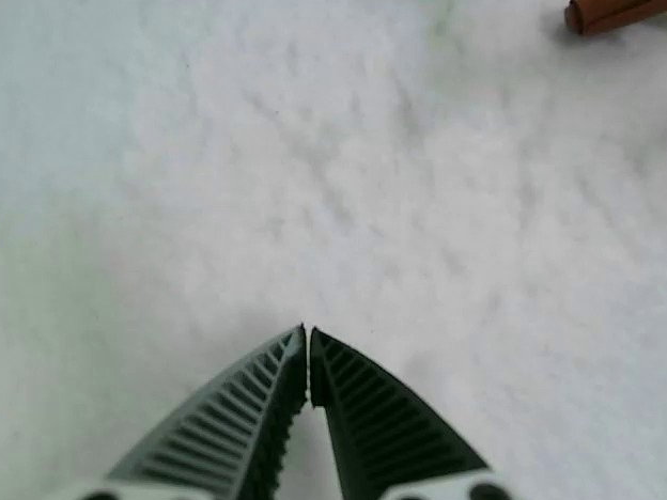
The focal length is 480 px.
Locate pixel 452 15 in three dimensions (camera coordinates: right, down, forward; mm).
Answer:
(38, -74, 153)

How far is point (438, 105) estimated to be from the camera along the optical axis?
0.148 meters

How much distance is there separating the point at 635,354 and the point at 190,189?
14.0 centimetres

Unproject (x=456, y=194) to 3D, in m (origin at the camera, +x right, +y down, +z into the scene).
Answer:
(0.036, -0.016, 0.142)

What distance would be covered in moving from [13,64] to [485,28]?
179 millimetres

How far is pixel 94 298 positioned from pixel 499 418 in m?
0.133

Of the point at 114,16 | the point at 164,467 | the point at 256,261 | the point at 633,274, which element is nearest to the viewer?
the point at 164,467

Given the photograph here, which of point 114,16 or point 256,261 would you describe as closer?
point 256,261

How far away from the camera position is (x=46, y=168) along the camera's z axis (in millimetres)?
178

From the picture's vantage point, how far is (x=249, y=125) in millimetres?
162

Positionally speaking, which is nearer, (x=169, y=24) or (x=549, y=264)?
(x=549, y=264)

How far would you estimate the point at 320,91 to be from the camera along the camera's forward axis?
6.24 inches

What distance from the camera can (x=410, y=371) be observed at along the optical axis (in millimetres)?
137

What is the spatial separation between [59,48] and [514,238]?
181mm

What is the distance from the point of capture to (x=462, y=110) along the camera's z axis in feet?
0.481

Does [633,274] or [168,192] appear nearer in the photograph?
[633,274]

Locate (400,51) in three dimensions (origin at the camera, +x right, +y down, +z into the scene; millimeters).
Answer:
(21, -63, 155)

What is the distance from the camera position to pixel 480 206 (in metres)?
0.140

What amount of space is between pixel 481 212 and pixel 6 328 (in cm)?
16.5

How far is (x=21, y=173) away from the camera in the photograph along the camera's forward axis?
18.0 cm

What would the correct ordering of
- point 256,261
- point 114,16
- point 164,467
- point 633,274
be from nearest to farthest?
point 164,467, point 633,274, point 256,261, point 114,16

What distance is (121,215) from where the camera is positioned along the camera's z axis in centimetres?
16.7

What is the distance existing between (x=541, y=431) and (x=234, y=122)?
132mm
